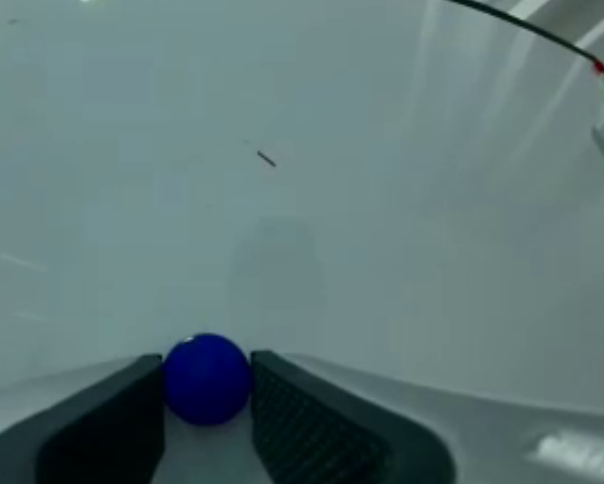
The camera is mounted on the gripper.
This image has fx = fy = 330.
Tell me the distance between the whiteboard seen at column 212, row 160 and point column 212, row 247. Roughly is fine. Write numbers in words. Forty-three millimetres.
How much deeper does point column 367, row 132 sit in the image than the whiteboard seen at column 212, row 160? Roughly is fine. Write numbers in words. Forty-six millimetres.
Point column 214, row 267 and point column 367, row 132: distance? Roughly is fine. Write numbers in words. One hundred twenty-three millimetres.
Need to know if point column 254, row 27 is further from the camera than point column 474, row 382. Answer yes or no. Yes.
For point column 212, row 247 and point column 351, row 172, which is farther from the camera? Point column 351, row 172.
Find the distance between point column 371, row 172 and the camera. Roughly is fine. Write numbers in words. One hundred eighty-four millimetres.
Using depth, how far is point column 371, row 172 from point column 474, row 382? Roughly is fine. Write numbers in words. One hundred twenty-two millimetres.
